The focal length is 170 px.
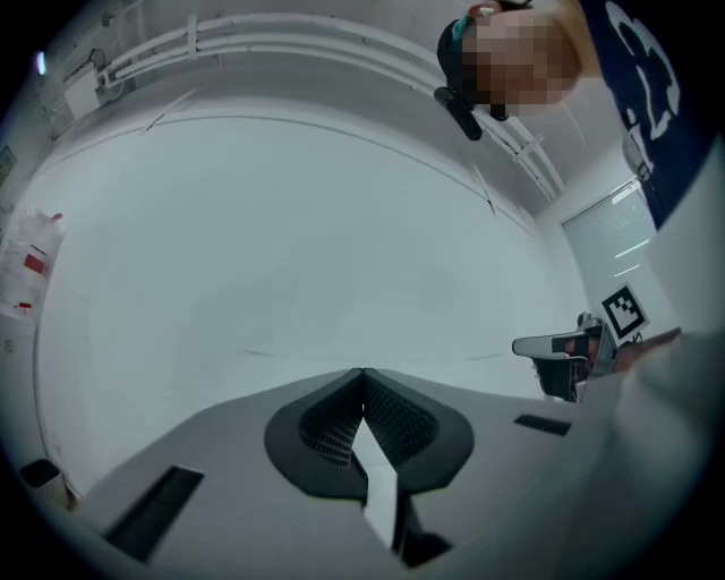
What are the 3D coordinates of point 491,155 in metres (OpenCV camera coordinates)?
(1.637, -1.661, 1.524)

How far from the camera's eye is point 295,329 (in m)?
0.412

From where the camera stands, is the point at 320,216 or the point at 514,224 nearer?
the point at 320,216

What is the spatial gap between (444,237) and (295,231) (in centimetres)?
61.8

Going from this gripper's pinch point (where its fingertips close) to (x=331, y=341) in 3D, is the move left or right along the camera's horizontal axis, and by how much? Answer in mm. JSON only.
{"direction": "left", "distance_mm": 86}

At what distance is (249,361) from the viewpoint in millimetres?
352

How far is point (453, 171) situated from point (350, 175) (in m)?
0.855

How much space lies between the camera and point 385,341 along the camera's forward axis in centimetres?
47.6

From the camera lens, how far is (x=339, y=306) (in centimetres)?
46.6

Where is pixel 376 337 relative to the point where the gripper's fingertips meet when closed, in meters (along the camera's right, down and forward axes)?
(0.035, 0.089, 0.362)

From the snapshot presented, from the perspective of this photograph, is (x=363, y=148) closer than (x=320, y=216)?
No

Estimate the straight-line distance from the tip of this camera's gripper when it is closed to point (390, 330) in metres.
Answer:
0.396

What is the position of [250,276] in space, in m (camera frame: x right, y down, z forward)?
(-0.297, -0.027, 0.413)

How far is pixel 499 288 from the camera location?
0.743m

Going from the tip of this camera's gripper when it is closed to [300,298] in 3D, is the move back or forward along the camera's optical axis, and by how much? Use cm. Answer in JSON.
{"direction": "forward", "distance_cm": 33.0}

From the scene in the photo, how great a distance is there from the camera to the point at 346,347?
1.437ft

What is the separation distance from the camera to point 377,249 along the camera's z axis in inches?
22.28

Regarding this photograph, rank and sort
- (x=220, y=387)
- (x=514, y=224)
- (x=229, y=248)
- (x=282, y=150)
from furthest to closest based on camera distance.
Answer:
(x=514, y=224), (x=282, y=150), (x=229, y=248), (x=220, y=387)

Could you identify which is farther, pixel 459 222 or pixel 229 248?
pixel 459 222

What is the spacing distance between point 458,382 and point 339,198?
788 millimetres

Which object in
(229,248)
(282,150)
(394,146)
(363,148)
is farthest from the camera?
(394,146)

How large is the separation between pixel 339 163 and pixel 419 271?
577mm

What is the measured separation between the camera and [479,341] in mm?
593

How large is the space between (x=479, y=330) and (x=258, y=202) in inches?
37.55

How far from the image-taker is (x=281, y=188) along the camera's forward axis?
20.67 inches

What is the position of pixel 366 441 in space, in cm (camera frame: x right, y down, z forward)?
(1.4, 42.1, 37.2)

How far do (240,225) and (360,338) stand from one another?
0.491 meters
